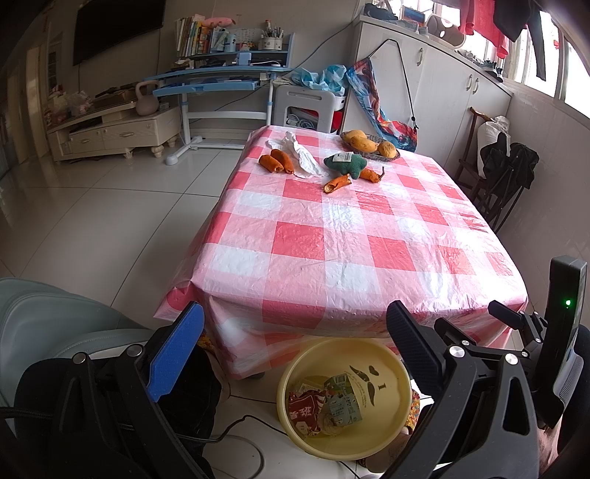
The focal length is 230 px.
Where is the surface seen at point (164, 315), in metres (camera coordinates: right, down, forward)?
(-0.140, 0.082, 0.208)

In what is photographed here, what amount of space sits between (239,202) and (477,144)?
5.350 feet

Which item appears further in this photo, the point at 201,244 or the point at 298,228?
the point at 298,228

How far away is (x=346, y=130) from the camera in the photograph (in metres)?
1.227

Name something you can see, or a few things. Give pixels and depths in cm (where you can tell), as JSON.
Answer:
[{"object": "green plush toy", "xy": [346, 164], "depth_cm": 35.1}, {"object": "grey chair", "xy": [55, 324]}, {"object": "red wrapper", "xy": [304, 407], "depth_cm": 39.3}, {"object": "white tissue", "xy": [302, 155], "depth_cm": 38.2}, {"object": "checked table", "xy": [350, 235], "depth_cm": 26.8}, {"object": "yellow basin", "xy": [387, 434]}]

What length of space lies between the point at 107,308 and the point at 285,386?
1.467 ft

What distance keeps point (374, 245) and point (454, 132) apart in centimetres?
146.9

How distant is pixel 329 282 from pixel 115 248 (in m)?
0.904

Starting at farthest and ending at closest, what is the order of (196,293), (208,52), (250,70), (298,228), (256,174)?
(208,52) > (250,70) > (256,174) > (298,228) > (196,293)

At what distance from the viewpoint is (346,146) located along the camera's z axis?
0.491m

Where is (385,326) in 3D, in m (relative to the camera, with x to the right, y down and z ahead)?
(0.094, 0.089, 0.209)

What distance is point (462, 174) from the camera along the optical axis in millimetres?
1231

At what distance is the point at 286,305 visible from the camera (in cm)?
19.5

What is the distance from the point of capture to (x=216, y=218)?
10.14 inches

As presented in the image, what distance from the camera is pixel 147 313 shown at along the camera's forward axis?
22.09 inches

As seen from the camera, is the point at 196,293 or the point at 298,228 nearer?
the point at 196,293

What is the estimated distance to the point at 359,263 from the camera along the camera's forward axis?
0.236m

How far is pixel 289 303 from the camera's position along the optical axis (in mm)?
195
